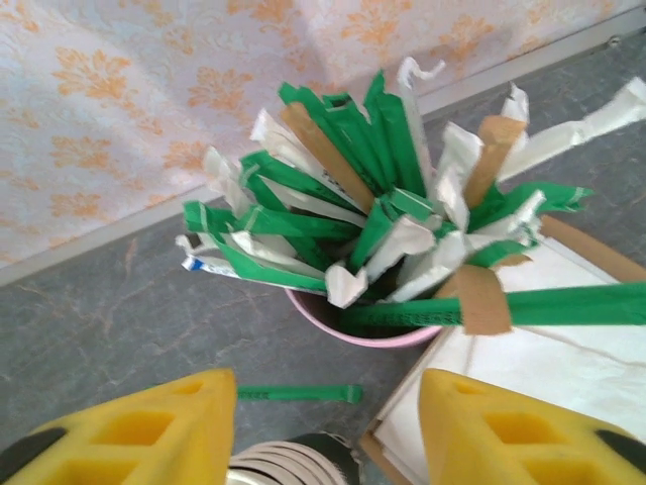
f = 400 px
To separate the pink cup at (315, 307) from the brown cardboard carrier at (624, 270) by inserting the gripper between them, on which side of the brown cardboard carrier at (624, 270) does it enter in the image, right or left? Format: JSON Answer: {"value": "left"}
Pulling a blind down over this picture from the top, which disappears first: the green packet at (273, 169) or the brown cardboard carrier at (624, 270)? Format: JSON Answer: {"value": "the green packet"}
Would the brown cardboard carrier at (624, 270) have to move rightward in the picture to reach its centre? Format: JSON Answer: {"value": "no"}
